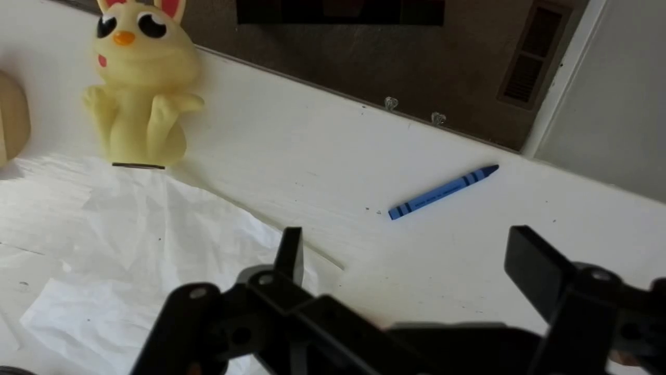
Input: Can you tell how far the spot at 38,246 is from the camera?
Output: 29.2 cm
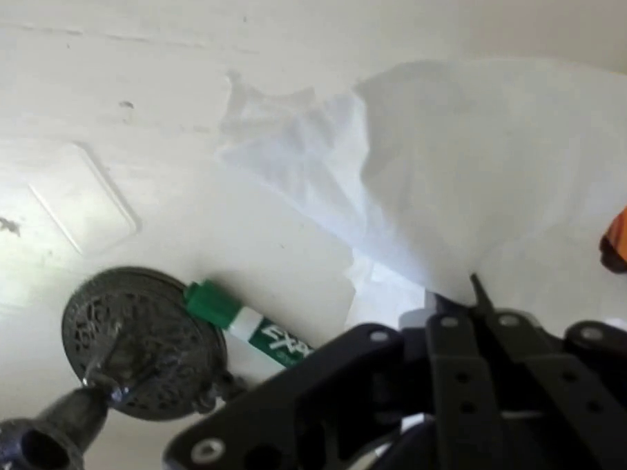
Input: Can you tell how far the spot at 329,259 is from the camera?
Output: 25.7 cm
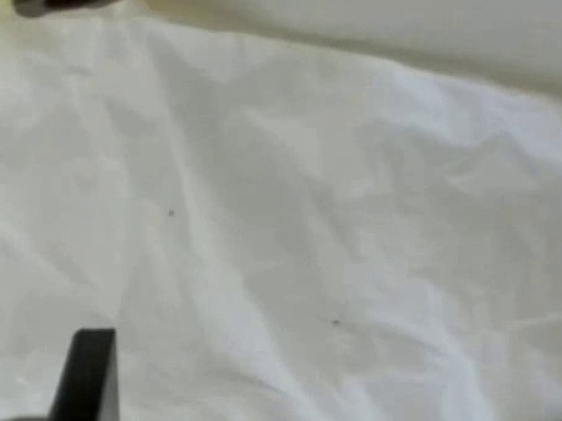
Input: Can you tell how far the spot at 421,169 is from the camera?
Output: 24.0 cm
